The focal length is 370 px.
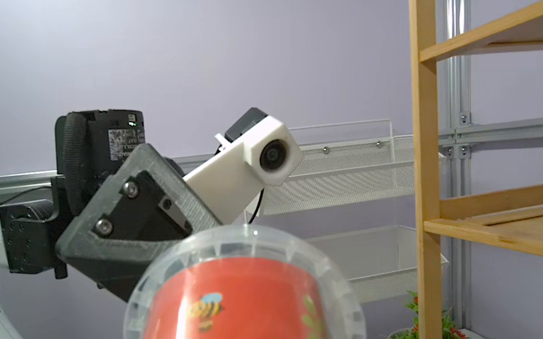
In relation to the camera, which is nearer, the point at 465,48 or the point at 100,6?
the point at 465,48

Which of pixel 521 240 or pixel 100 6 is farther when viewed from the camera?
pixel 100 6

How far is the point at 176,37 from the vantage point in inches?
26.82

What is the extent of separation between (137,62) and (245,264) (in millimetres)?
653

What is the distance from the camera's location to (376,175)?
64.8 centimetres

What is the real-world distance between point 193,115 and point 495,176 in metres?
0.607

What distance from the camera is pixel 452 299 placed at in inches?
34.99

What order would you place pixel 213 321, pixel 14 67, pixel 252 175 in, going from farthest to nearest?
pixel 14 67
pixel 252 175
pixel 213 321

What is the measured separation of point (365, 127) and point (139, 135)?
0.602 meters

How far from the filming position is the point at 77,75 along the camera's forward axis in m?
0.629

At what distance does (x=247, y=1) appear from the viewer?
0.721m

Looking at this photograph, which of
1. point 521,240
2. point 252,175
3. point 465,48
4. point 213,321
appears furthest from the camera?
point 465,48

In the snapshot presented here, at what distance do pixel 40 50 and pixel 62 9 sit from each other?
0.074 meters

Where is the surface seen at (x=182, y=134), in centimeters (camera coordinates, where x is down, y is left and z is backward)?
(-5.9, 16.7, -68.6)

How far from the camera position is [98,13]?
2.099ft

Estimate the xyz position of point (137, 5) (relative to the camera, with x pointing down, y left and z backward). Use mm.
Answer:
(-262, 236, -660)

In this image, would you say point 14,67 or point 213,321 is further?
point 14,67

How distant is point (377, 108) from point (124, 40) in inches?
19.86

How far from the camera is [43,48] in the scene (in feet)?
2.010

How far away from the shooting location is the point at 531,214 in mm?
354

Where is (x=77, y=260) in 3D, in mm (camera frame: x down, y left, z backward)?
(38, 87, -155)

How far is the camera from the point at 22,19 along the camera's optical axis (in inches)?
23.76

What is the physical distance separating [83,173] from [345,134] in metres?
0.607
